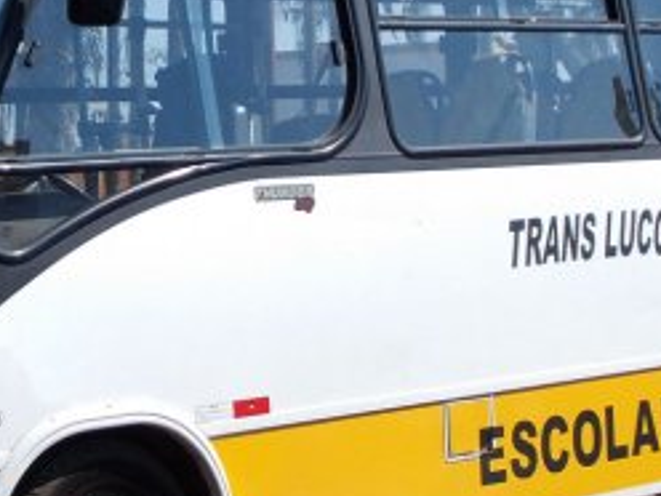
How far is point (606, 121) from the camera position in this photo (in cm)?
920

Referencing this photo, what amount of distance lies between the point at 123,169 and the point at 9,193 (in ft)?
1.57

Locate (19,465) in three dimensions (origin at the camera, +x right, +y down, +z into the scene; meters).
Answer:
(-0.99, 0.69, 6.85)

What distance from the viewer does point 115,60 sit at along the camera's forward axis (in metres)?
7.39

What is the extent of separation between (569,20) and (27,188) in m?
2.97

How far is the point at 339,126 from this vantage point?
8.03m

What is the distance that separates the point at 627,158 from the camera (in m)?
9.22

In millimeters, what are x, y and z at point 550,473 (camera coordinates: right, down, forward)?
(881, 903, 8678)

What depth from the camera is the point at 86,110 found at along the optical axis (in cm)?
728

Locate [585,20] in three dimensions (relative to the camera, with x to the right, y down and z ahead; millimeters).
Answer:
(1083, -971, 9206)

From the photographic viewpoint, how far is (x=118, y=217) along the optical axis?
23.8 ft

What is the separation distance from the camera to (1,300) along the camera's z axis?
685 cm

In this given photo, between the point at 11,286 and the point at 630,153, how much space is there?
10.9ft

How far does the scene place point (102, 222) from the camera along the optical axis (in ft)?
23.6

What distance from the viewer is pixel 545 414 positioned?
869 cm

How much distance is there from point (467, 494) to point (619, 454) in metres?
0.97

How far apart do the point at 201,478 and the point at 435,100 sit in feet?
6.14

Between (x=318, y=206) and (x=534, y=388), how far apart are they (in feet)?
4.50
